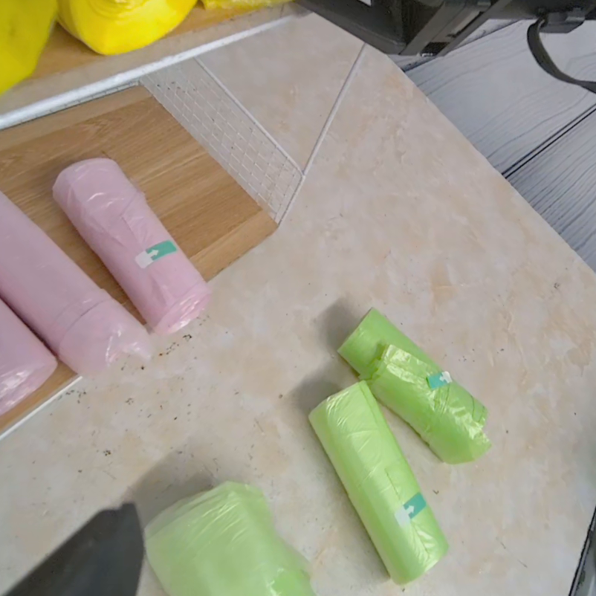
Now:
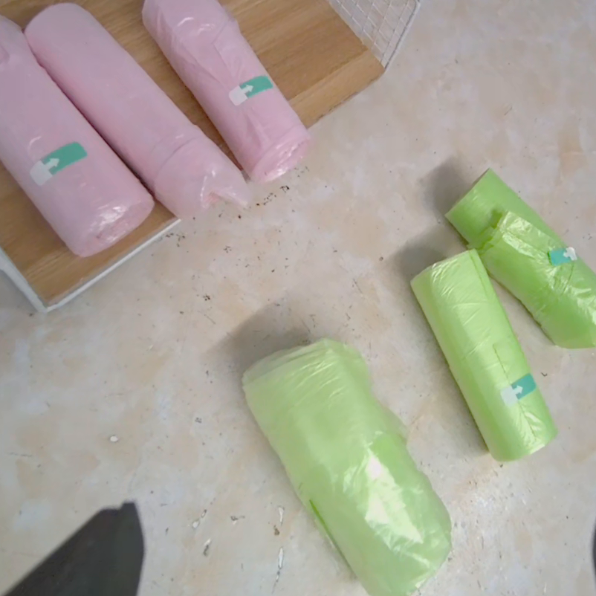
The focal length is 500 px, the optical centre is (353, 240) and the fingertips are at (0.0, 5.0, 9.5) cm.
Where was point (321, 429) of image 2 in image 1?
[223, 576]
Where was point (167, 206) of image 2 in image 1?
[70, 366]
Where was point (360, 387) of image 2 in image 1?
[263, 526]
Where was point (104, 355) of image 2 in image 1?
out of view
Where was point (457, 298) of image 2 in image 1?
[350, 427]
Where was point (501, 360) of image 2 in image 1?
[393, 483]
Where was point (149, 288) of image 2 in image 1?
[46, 449]
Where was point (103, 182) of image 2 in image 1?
[7, 349]
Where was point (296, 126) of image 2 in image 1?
[198, 283]
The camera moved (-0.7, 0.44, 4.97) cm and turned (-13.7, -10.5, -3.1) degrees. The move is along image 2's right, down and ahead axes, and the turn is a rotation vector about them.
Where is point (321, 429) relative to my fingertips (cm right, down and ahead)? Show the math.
Same point in image 1: (223, 576)
Lens distortion: small, but non-square pixels can throw off triangulation
Depth: about 25.9 cm
Right of the camera: about -1.7 cm
Down from the camera: about 9.2 cm
Offset = (right, down, depth) - fingertips = (-1.7, 9.2, 25.9) - (0.0, 5.0, 9.5) = (-1.7, 4.2, 16.4) cm
Between the fingers? no
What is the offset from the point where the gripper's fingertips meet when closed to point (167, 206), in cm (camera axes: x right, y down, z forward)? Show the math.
Same point in image 1: (70, 366)
Lens distortion: small, but non-square pixels can throw off triangulation
Depth: about 29.3 cm
Right of the camera: about -10.9 cm
Down from the camera: about -1.8 cm
Offset = (right, down, depth) - fingertips = (-10.9, -1.8, 29.3) - (0.0, 5.0, 9.5) = (-10.9, -6.8, 19.8) cm
Between the fingers? no
